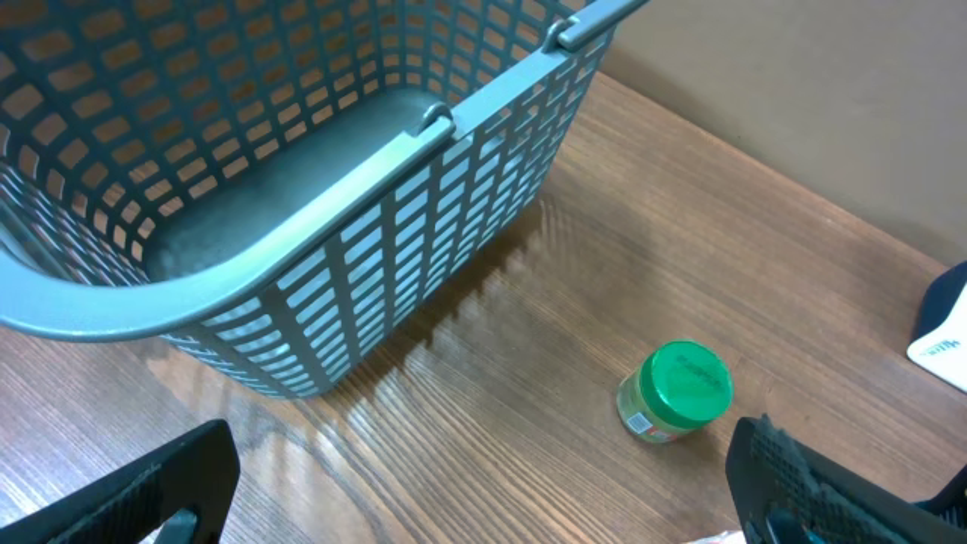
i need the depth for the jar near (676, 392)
37.3 centimeters
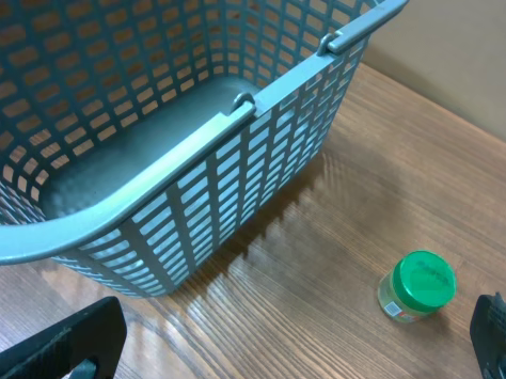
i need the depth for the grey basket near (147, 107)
54.4 centimeters
